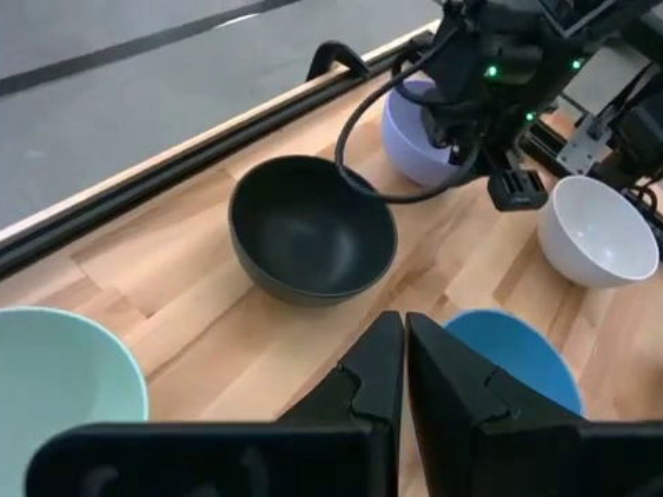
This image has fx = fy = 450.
how far forward along the gripper's pointing direction is the mint green bowl at 29,380 relative to the finger tips
Measure in cm. Leave out the unit.
Answer:
14.7
Which way should the end effector shift to line up with the mint green bowl at 29,380, left or right?
Answer:
left
